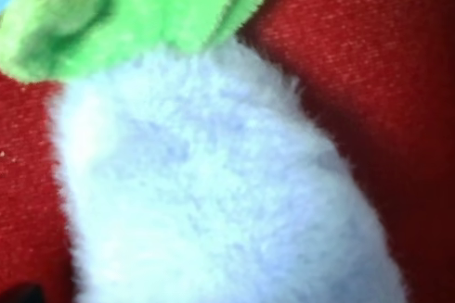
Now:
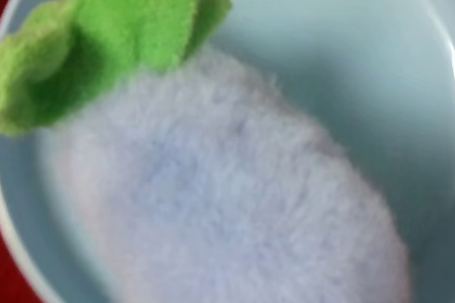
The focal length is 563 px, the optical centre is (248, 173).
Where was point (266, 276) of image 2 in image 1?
moved
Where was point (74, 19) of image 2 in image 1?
moved
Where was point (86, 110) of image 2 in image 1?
moved
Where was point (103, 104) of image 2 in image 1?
moved
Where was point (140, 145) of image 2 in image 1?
moved
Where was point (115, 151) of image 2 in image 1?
moved
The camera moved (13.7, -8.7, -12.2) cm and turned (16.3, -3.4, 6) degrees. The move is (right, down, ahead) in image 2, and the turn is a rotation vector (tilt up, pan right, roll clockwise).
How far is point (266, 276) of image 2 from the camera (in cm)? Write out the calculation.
Match in image 1: it moved, so can't triangulate
Depth ~ 8.9 cm
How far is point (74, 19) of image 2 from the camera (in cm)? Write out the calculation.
Match in image 1: it moved, so can't triangulate
Depth ~ 10.4 cm
